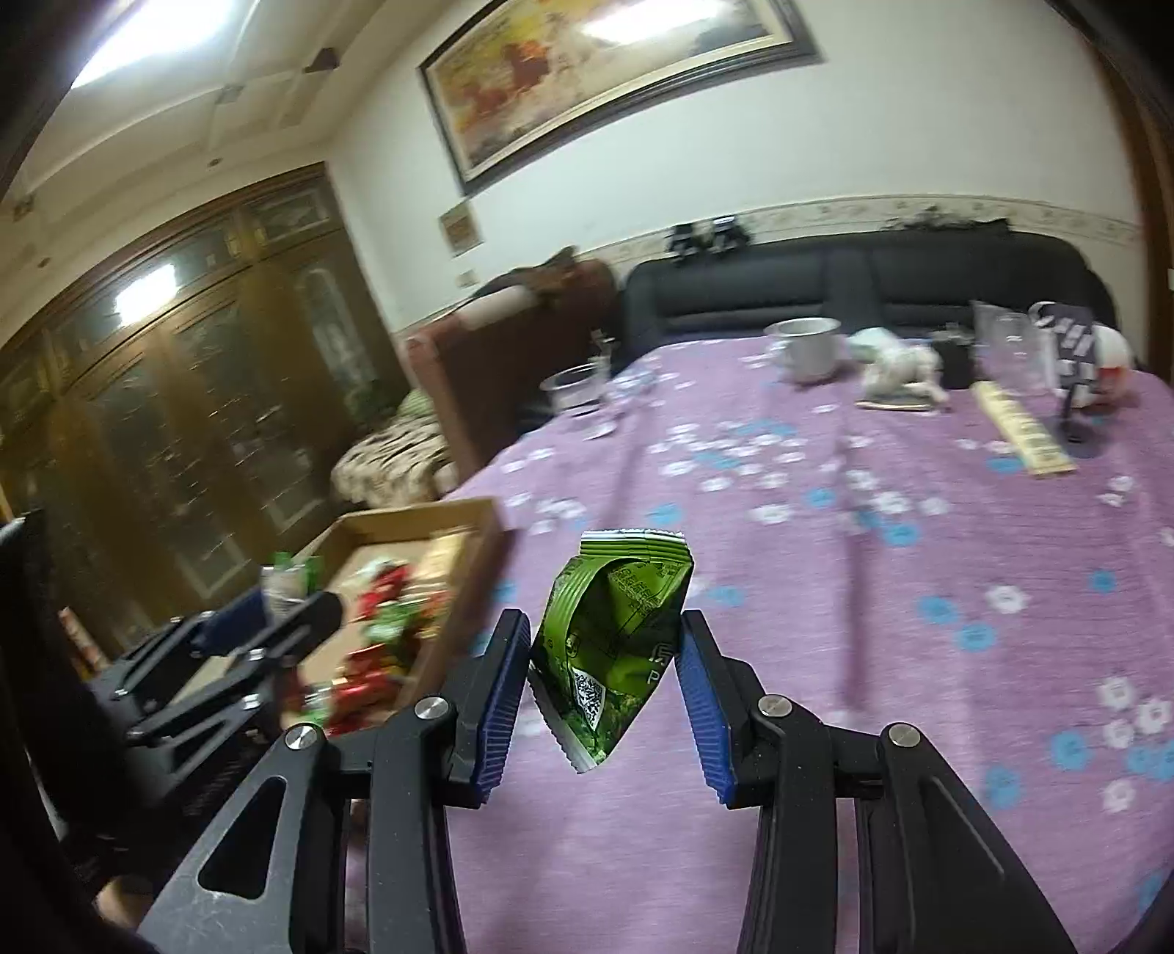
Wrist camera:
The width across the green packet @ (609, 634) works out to 3.5 centimetres.
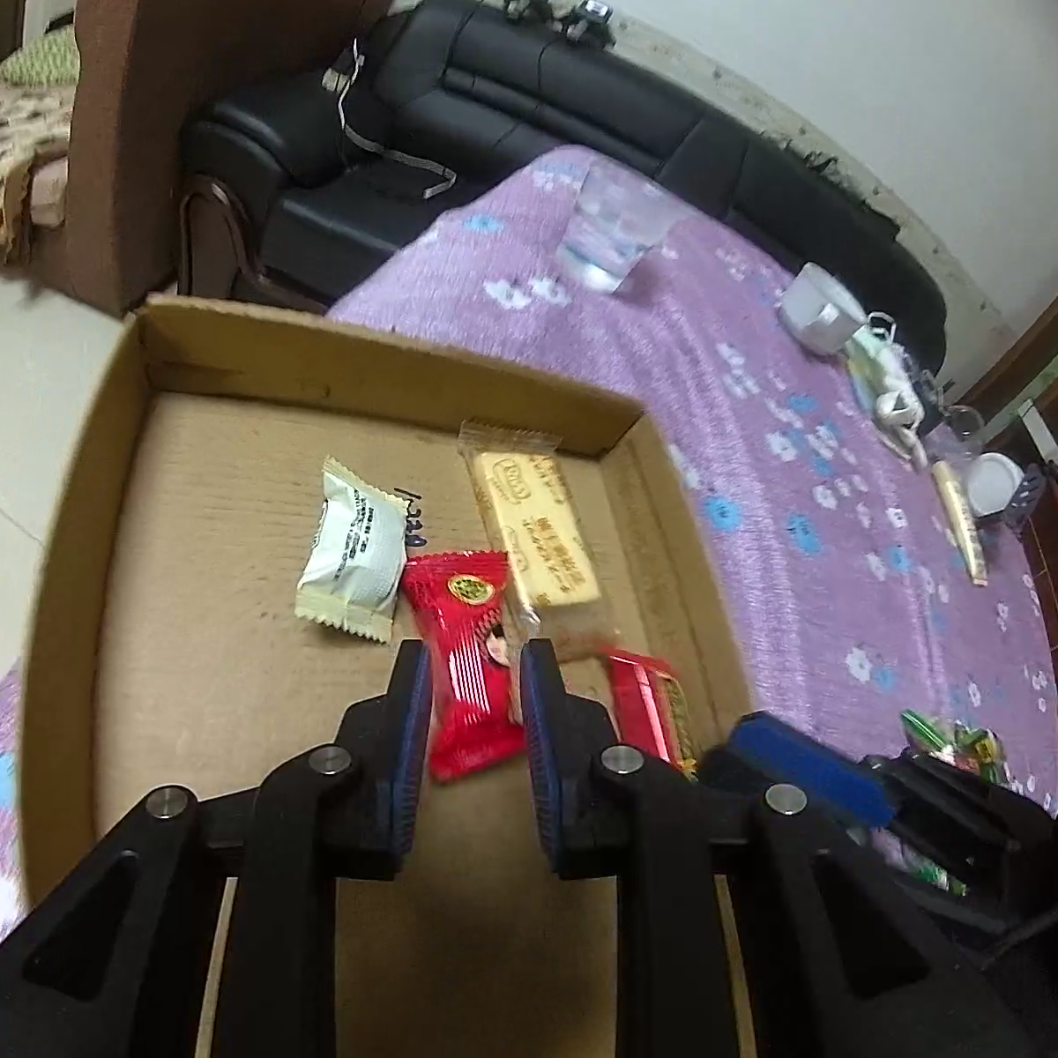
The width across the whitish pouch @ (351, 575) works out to 2.6 centimetres.
